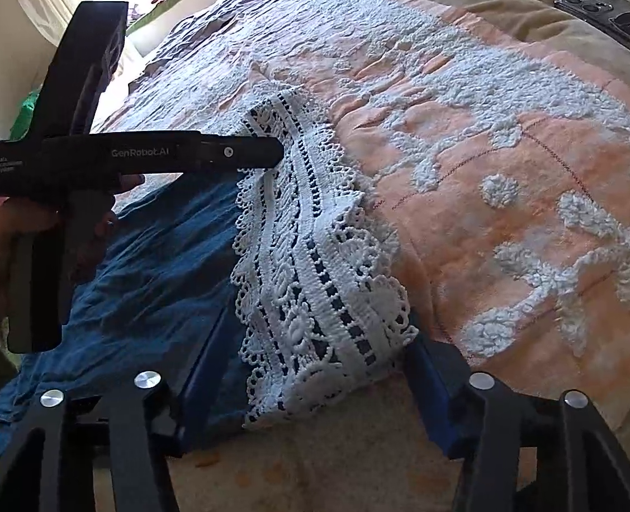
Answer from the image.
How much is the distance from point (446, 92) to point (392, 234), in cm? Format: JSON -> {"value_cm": 11.4}
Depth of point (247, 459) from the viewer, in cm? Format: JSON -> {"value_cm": 12.3}
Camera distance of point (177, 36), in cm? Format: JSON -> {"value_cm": 105.7}
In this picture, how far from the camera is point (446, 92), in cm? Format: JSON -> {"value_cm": 18.1}
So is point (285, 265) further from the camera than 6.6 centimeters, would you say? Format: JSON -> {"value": true}
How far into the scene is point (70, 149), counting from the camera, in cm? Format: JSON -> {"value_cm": 11.8}
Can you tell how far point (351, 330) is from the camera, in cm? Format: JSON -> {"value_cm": 9.8}
